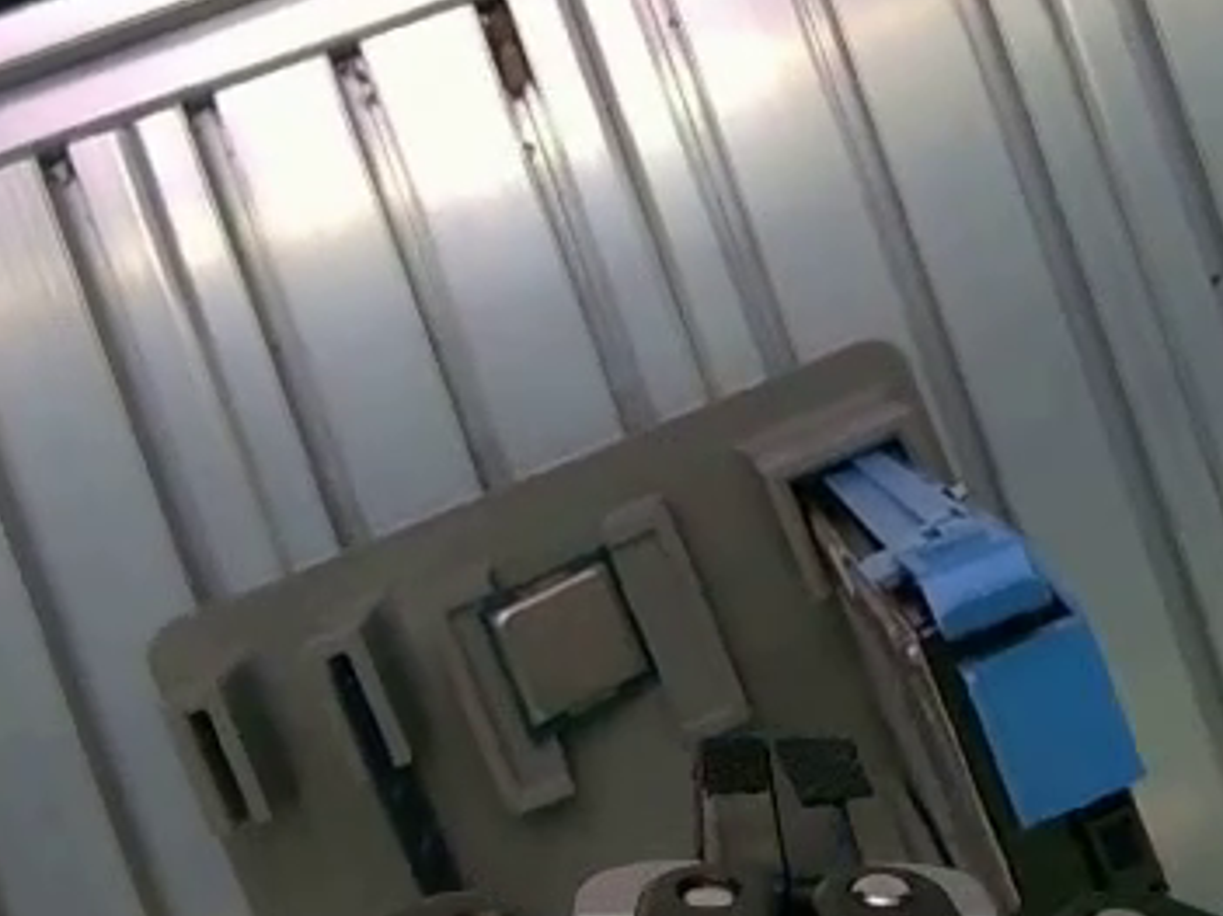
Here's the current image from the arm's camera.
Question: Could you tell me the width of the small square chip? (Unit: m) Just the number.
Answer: 0.032

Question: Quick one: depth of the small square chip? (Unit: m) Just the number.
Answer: 0.342

